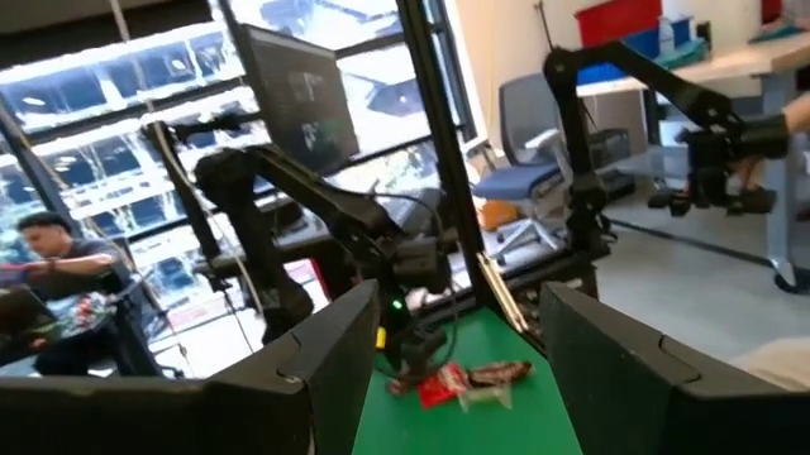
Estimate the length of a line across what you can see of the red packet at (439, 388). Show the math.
Real size ≈ 7.4 cm
Edge pixels: (420, 401), (463, 372)
Apparent size = √((463 − 420)² + (401 − 372)²) = 52 px
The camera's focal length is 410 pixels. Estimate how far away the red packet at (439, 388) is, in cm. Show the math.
Depth = focal length × real size ÷ apparent size = 410 × 7.4 ÷ 52 = 58.3 cm
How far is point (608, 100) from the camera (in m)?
2.931
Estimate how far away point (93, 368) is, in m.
2.098
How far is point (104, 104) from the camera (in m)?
2.798
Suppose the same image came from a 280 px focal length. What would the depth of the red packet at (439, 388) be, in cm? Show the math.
Depth = focal length × real size ÷ apparent size = 280 × 7.4 ÷ 52 = 39.8 cm
